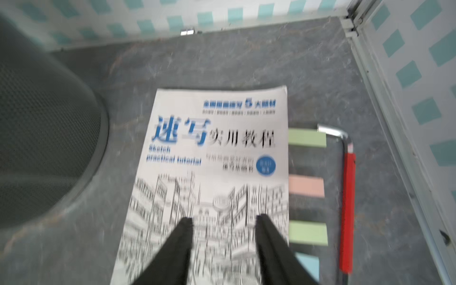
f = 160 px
(1) Hooking the pink sticky note and towing it leftward across the picture would take it which way, toward the centre or away from the centre?
Solution: Toward the centre.
(2) Seen from the reverse side of a transparent slide of this photo, which side of the drawing book is the pink sticky note on: right or left?
Solution: Left.
